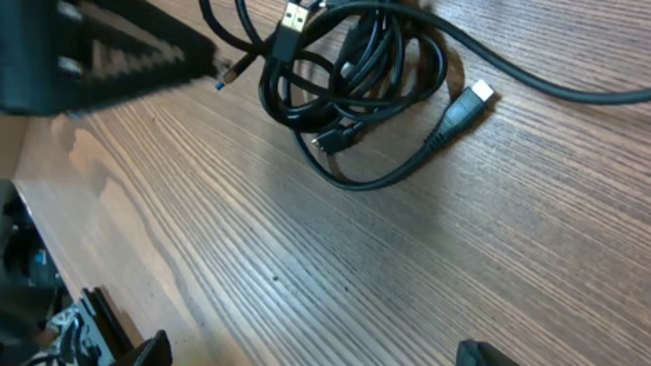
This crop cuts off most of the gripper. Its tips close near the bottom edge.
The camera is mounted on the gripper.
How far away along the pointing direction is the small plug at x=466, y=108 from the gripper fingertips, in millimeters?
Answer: I'd say 165 millimeters.
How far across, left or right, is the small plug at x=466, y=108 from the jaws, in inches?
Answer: About 3.1 inches right.
